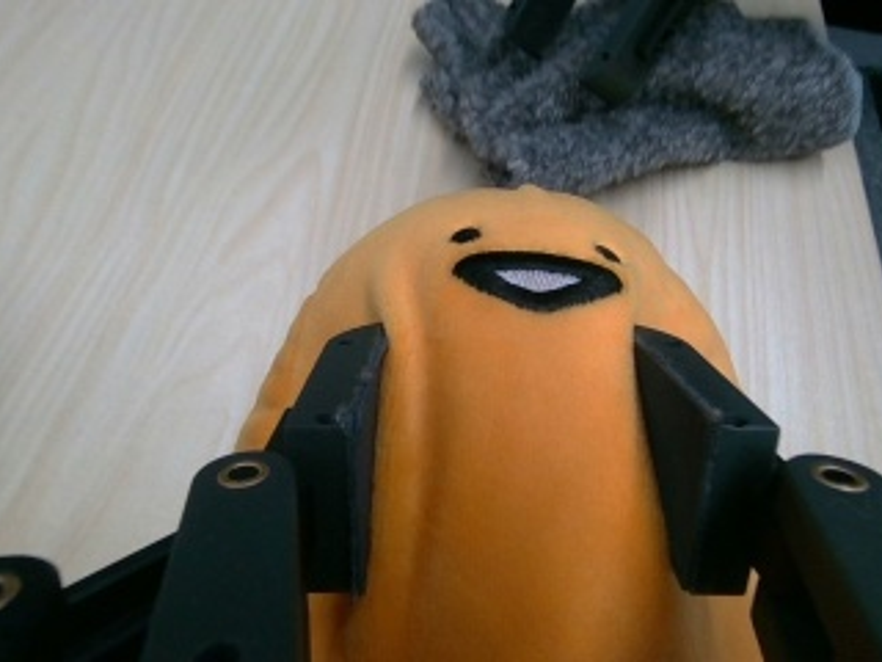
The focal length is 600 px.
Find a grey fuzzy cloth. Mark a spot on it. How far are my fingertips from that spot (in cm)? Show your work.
Where the fingertips would meet: at (500, 370), depth ≈ 11.4 cm
Grey fuzzy cloth: at (751, 92), depth ≈ 23.2 cm
Ahead = object depth - fingertip depth = 23.2 - 11.4 = 11.8 cm
Right of the fingertips ≈ 10.8 cm
Down from the fingertips ≈ -10.1 cm
Distance = sqrt(ahead^2 + right^2 + down^2) = sqrt(11.8^2 + 10.8^2 + (-10.1)^2) = 18.9 cm
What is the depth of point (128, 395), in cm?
21.0
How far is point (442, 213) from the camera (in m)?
0.130
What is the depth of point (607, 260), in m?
0.113
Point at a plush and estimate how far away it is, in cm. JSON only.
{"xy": [508, 282], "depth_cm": 10.0}
